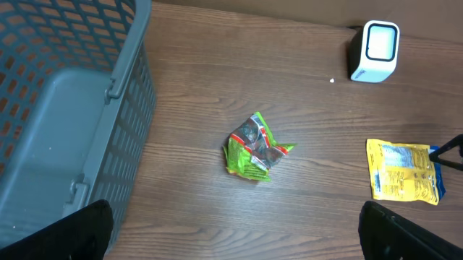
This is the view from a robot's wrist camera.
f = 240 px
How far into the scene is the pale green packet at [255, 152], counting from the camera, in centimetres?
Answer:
48.3 cm
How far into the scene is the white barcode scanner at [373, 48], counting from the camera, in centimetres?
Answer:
54.5 cm
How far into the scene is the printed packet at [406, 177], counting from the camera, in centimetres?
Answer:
53.2 cm
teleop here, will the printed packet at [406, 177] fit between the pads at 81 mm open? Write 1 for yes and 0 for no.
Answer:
0
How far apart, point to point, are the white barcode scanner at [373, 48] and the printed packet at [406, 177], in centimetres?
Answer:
30.8 cm
